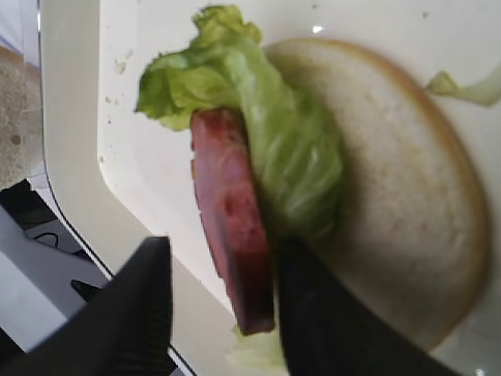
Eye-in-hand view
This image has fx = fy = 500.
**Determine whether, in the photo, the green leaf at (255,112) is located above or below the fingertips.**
above

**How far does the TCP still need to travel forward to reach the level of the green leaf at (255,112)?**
approx. 11mm

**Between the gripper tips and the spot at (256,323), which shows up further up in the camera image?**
the gripper tips

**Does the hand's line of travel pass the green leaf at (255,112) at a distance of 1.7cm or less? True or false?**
false

